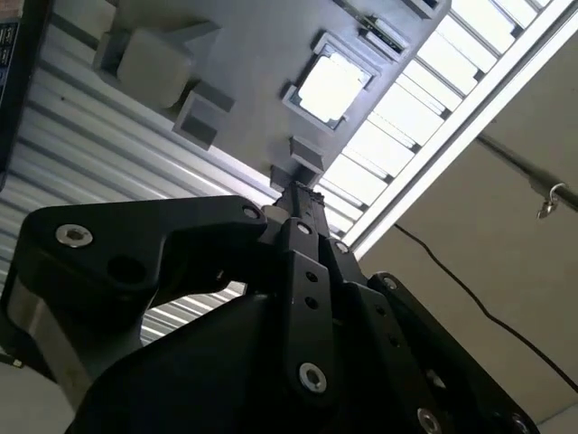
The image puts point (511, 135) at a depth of 121.4 cm.
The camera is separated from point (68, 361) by 6.2 cm.
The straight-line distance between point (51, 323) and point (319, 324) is 5.2 cm.
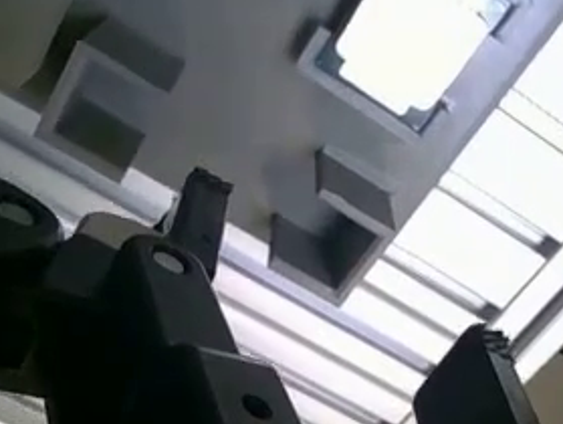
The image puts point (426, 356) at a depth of 36.6 cm.
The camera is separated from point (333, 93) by 30.8 cm.
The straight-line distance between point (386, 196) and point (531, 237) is 7.3 cm.
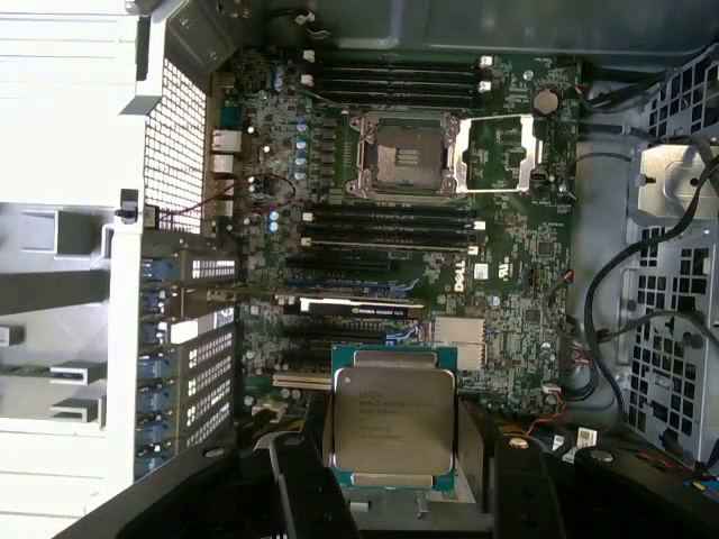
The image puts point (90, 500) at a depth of 43.2 cm.
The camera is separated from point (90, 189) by 42.0 cm.
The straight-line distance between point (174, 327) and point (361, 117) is 23.0 cm.
